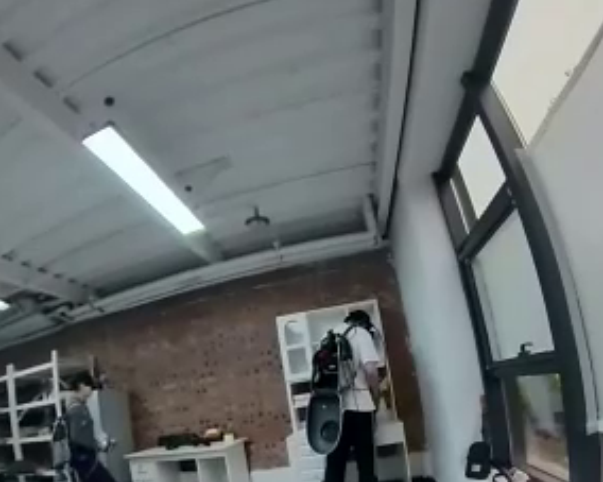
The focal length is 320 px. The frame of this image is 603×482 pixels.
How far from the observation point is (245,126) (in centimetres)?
248.1

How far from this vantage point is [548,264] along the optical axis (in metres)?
1.31

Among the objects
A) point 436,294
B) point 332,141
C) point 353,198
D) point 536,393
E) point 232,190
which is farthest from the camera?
point 353,198

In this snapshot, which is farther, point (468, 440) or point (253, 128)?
point (253, 128)

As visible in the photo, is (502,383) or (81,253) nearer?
(502,383)

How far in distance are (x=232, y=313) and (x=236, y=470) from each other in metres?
1.83

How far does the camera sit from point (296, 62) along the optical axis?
2080 mm

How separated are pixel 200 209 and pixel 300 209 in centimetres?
104.4

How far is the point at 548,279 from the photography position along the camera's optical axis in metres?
1.29

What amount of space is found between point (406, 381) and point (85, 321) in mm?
4428

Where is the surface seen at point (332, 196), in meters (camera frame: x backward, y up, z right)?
(-3.490, 0.467, 0.316)

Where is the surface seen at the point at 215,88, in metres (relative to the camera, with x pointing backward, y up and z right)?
(-2.129, 1.009, -0.536)

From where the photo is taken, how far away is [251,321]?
370.1 centimetres

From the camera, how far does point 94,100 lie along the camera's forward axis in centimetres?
193.8

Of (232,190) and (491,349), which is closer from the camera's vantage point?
(491,349)

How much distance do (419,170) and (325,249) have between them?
133.0cm

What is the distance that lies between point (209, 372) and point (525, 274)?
3.33 meters

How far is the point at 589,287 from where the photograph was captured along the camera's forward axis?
1.13 meters

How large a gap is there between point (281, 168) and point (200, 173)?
2.265 feet

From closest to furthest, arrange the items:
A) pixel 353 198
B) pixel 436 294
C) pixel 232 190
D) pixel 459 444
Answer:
pixel 459 444, pixel 436 294, pixel 232 190, pixel 353 198

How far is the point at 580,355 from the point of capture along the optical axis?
3.569 feet

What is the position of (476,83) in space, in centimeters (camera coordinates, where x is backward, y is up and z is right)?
(-182.6, 97.7, 99.0)

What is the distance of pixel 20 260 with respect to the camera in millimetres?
3143
